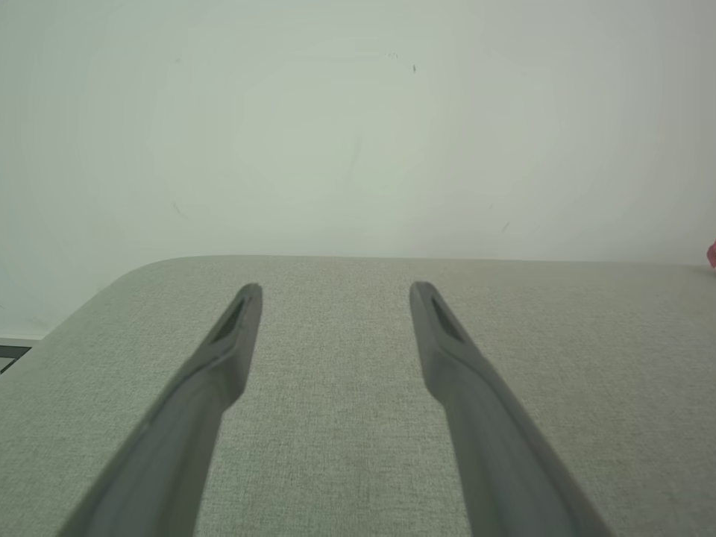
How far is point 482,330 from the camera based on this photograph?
33.6 cm

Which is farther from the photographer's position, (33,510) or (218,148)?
(218,148)

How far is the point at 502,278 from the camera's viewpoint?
0.44 meters

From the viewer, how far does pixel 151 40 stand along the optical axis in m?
0.54

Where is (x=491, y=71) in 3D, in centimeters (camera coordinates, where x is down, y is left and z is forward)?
(-29.6, -20.0, 56.8)

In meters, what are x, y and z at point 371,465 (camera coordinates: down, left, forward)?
(0.122, -0.008, 0.219)

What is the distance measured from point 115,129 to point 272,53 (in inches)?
11.55

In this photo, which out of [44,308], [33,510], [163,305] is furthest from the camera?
[44,308]

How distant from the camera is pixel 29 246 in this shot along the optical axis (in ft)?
2.17

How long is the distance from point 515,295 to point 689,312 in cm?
17.6

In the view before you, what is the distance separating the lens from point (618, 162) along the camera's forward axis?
62.6cm

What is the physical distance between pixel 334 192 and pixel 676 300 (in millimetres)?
479

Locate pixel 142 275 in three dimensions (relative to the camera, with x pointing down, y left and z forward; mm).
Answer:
(9, 291, 469)

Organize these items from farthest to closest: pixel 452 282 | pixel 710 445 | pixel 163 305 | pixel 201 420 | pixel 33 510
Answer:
pixel 452 282, pixel 163 305, pixel 710 445, pixel 33 510, pixel 201 420

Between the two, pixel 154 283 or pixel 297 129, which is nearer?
pixel 154 283

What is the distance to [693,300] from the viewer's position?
0.41m

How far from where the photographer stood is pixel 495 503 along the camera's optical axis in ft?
0.20

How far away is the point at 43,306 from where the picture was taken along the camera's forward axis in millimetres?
712

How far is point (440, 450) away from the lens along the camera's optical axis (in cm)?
22.9

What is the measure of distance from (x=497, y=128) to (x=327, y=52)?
0.29 metres

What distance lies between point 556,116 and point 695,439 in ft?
1.67

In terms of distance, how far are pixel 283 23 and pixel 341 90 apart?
4.95 inches

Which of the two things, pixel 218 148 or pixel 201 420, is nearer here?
pixel 201 420
